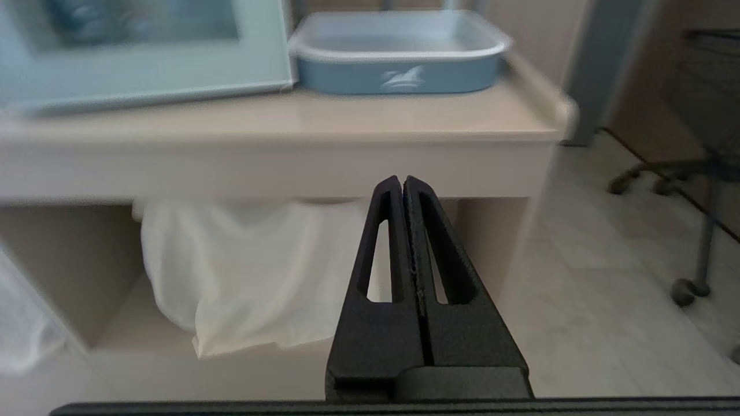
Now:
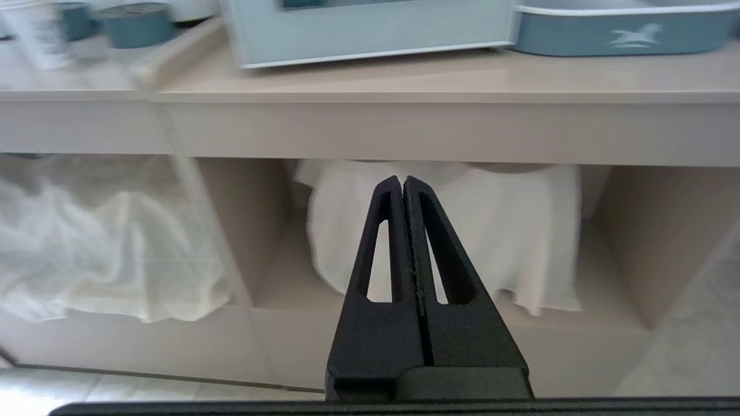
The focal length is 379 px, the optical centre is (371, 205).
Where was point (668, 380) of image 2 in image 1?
[541, 391]
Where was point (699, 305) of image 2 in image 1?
[573, 316]
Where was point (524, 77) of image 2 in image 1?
[292, 116]
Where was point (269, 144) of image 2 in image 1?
[44, 185]
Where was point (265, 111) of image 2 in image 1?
[25, 152]
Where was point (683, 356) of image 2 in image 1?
[556, 366]
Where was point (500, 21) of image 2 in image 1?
[279, 62]
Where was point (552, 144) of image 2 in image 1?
[326, 181]
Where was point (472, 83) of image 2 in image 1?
[236, 123]
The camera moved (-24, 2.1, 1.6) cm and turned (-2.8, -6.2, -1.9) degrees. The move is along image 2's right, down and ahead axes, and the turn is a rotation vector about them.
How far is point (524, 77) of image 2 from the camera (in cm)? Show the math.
Same point in image 1: (292, 116)
Lens distortion: small
Without the rotation = (292, 116) rotated by (2.8, 6.2, 1.9) degrees = (337, 96)
Shift in x = 337 - 524 = -187 px
Pixels from centre = 337 - 371 = -34 px
Depth = (focal length * move right - pixels from centre * move ahead) / shift = (379 * (-24) - (-34) * 1.6) / (-187) = (-9096 - (-54.4)) / (-187) = -9041.6 / (-187) = 48.4 cm
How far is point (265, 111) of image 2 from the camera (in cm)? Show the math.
Same point in image 1: (25, 152)
Lens distortion: small
Without the rotation = (25, 152) rotated by (2.8, 6.2, 1.9) degrees = (93, 128)
Shift in x = 93 - 265 = -172 px
Pixels from centre = 93 - 371 = -278 px
Depth = (focal length * move right - pixels from centre * move ahead) / shift = (379 * (-24) - (-278) * 1.6) / (-172) = (-9096 - (-444.8)) / (-172) = -8651.2 / (-172) = 50.3 cm
